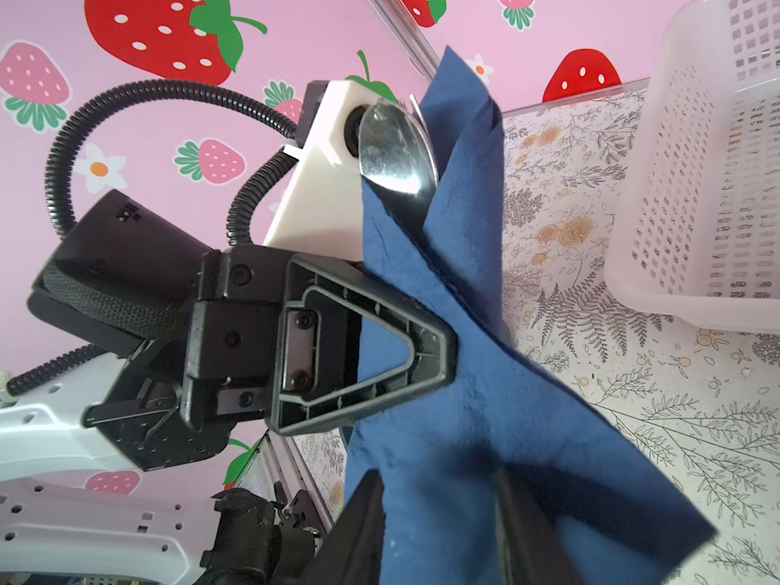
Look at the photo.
Relative to where the hand is now, is the spoon near (396, 147) left or right?
Answer:
left
What is the depth value of the spoon near (396, 147)? Round it.
Answer:
around 5 inches
Point the gripper at the spoon near (396, 147): going by the camera picture, up or down?
Answer:
up
